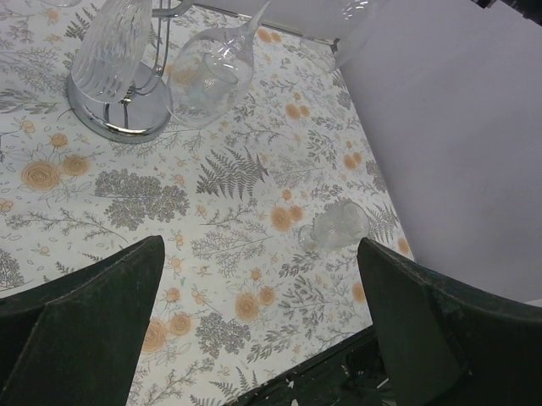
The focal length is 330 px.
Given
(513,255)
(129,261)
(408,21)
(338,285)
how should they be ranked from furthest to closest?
1. (408,21)
2. (513,255)
3. (338,285)
4. (129,261)

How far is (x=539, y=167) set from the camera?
0.64 meters

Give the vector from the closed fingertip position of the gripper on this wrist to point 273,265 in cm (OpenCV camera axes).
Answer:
(1.7, 8.1, 40.6)

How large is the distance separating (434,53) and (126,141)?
71.3 centimetres

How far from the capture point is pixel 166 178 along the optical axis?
49.7 centimetres

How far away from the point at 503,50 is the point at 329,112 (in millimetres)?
366

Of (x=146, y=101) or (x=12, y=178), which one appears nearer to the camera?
(x=12, y=178)

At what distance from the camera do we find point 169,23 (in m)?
0.60

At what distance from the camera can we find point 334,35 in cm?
93.8

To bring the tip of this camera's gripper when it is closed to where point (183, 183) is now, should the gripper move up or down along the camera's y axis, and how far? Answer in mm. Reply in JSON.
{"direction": "up", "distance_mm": 52}

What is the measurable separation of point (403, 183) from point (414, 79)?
10.19 inches

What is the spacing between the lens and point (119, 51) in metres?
0.29

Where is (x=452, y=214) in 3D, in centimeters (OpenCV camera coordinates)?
(43.7, 1.9, 76.5)

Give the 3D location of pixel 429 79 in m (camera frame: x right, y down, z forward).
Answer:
(0.392, -0.299, 0.779)

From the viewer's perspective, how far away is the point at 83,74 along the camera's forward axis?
312 mm

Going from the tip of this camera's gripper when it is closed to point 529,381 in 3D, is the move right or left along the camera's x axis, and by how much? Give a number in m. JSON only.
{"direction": "right", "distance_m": 0.048}

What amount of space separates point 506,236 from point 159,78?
2.445ft

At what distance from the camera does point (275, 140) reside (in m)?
0.66

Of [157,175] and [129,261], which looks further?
[157,175]

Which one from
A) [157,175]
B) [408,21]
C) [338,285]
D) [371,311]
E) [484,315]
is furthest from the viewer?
[408,21]

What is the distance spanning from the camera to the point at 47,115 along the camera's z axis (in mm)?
430

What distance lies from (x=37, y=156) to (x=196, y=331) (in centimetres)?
30.1

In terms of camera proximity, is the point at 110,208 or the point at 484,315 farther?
the point at 110,208

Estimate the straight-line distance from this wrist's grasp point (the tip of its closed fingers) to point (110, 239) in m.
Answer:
0.34

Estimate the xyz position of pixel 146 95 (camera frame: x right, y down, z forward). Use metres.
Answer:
(-0.179, -0.170, 0.505)

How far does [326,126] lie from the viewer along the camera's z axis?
30.64 inches

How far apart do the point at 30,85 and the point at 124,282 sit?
455mm
